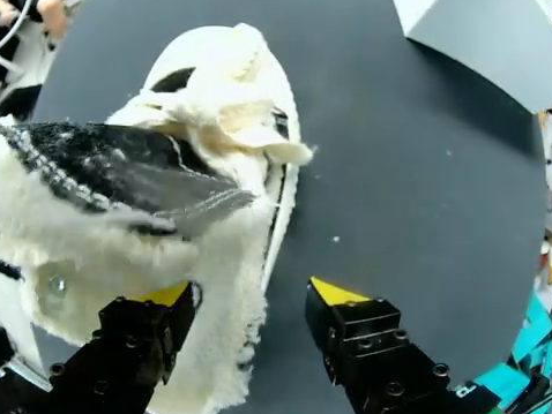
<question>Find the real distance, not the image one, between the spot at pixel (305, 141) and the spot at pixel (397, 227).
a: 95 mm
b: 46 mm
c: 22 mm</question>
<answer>a</answer>
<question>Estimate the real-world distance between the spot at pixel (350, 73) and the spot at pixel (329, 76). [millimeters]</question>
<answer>19 mm</answer>
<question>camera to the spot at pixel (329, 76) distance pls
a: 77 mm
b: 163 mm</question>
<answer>b</answer>
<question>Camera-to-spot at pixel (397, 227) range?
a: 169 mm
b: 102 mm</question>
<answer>a</answer>
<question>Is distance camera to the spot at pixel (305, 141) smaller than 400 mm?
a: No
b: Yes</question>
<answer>b</answer>
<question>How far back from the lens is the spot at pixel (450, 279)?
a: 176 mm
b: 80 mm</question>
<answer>a</answer>
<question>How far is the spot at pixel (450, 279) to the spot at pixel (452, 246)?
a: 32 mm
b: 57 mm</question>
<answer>a</answer>
